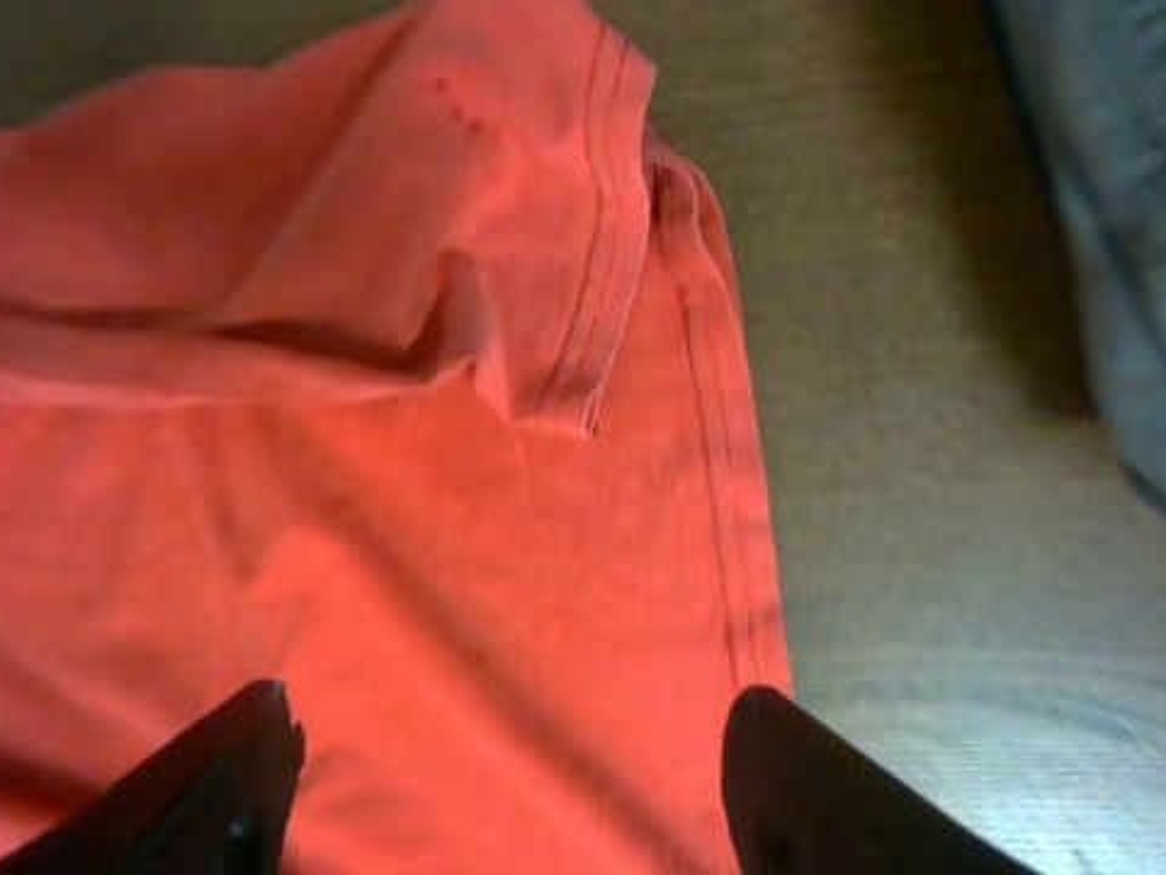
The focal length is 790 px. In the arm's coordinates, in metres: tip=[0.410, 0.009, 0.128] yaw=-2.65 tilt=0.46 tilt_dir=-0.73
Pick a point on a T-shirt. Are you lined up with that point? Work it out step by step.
T-shirt: at (248, 387)
Spot straight below the gripper: (586, 557)
Gap right in the picture: about -0.104 m
Gap up in the picture: about 0.049 m
Picture right, in the arm's axes = (cos(yaw), sin(yaw)) = (cos(-2.65), sin(-2.65)) = (-0.882, -0.472)
Picture up, in the arm's axes = (-sin(yaw), cos(yaw)) = (0.472, -0.882)
Move = gap right * picture right + gap up * picture up = -0.104 * (-0.882, -0.472) + 0.049 * (0.472, -0.882) = (0.115, 0.006) m
New position = tip + move = (0.410, 0.009) + (0.115, 0.006) = (0.525, 0.015) m
Distance to move = sqrt(0.115^2 + 0.006^2) = 0.115 m
Lined up (within 0.02 m)? 0.115 >= 0.02, so no
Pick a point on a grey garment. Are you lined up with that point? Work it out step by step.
Grey garment: at (1155, 76)
Spot straight below the gripper: (586, 557)
Gap right in the picture: about 0.107 m
Gap up in the picture: about 0.100 m
Picture right, in the arm's axes = (cos(yaw), sin(yaw)) = (cos(-2.65), sin(-2.65)) = (-0.882, -0.472)
Picture up, in the arm's axes = (-sin(yaw), cos(yaw)) = (0.472, -0.882)
Move = gap right * picture right + gap up * picture up = 0.107 * (-0.882, -0.472) + 0.100 * (0.472, -0.882) = (-0.047, -0.139) m
New position = tip + move = (0.410, 0.009) + (-0.047, -0.139) = (0.363, -0.130) m
Distance to move = sqrt((-0.047)^2 + (-0.139)^2) = 0.147 m
Lined up (within 0.02 m)? 0.147 >= 0.02, so no
